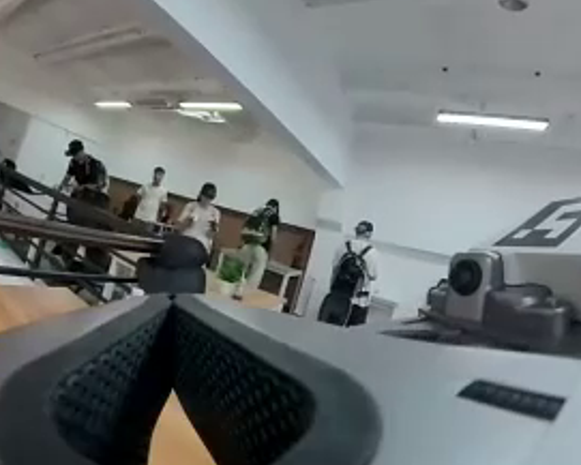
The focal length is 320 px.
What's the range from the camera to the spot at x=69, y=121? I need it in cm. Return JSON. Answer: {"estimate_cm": 464.6}
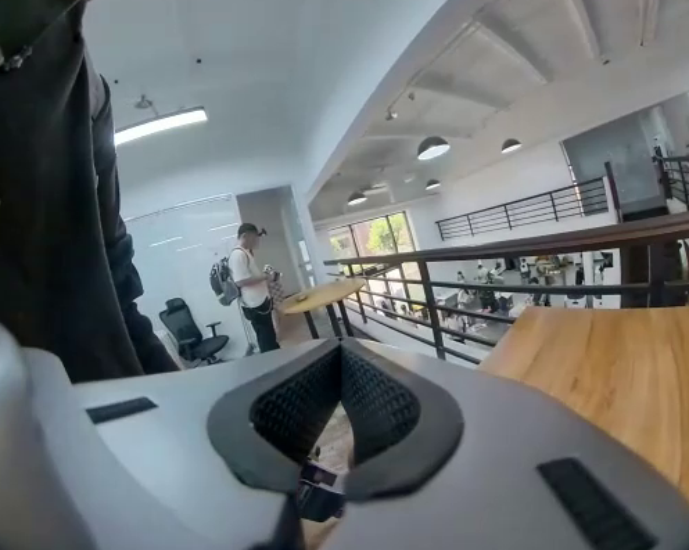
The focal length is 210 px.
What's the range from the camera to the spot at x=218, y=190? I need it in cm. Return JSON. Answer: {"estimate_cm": 255.3}
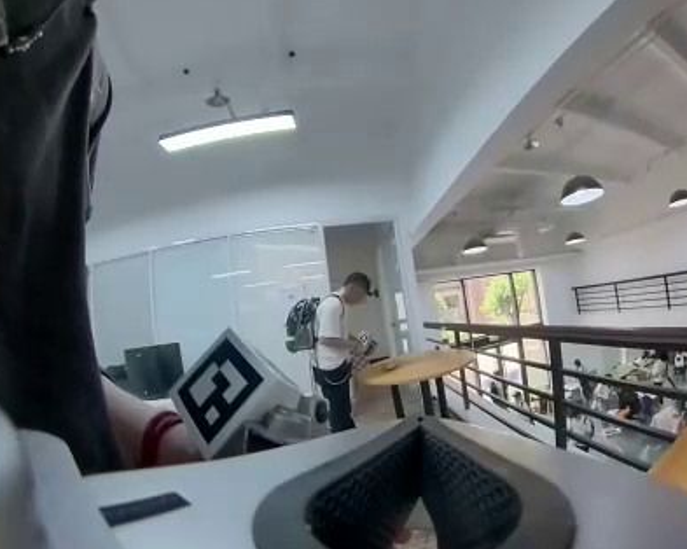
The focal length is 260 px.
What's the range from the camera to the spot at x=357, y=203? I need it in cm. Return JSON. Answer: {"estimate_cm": 316.8}
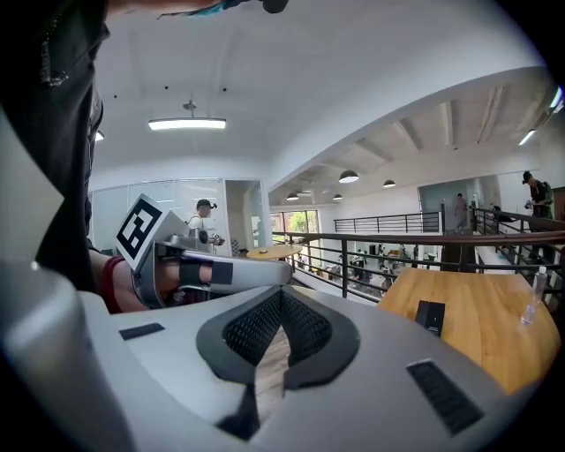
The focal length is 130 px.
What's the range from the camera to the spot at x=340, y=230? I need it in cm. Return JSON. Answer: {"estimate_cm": 776.1}
